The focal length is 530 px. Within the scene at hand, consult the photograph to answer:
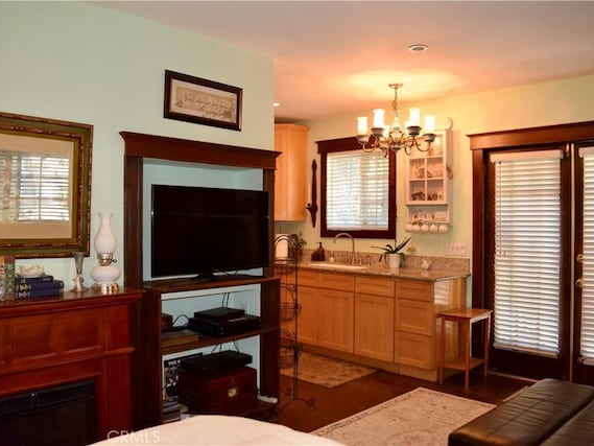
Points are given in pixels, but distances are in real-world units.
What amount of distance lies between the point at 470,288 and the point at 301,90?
250cm

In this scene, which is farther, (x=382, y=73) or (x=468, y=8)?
(x=382, y=73)

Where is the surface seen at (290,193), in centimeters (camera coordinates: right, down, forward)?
(-7, -34, 625)

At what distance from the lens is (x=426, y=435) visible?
3500 millimetres

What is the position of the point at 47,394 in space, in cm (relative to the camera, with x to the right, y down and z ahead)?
(-120, 83, 260)

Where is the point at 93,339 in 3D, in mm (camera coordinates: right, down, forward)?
(-1034, 595, 2730)

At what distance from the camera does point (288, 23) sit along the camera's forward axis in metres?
3.32

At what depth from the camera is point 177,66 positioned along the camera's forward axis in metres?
3.48

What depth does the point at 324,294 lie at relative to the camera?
5455 mm

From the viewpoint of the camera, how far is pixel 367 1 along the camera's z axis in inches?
117

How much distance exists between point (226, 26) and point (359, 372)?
10.7 feet

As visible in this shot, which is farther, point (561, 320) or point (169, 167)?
point (561, 320)

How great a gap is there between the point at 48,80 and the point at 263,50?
1543 mm

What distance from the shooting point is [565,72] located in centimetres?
433

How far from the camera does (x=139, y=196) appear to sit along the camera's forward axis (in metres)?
3.20

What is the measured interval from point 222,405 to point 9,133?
81.5 inches

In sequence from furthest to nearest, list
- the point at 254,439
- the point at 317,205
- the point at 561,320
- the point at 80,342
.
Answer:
the point at 317,205 > the point at 561,320 > the point at 80,342 > the point at 254,439

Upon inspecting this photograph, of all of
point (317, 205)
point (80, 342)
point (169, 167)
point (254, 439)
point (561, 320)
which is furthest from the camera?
point (317, 205)

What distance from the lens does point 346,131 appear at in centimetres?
605

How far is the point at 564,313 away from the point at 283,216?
10.2 feet

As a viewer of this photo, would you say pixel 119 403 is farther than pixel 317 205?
No

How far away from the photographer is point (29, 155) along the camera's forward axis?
2.83 meters

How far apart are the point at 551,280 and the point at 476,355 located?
1024mm
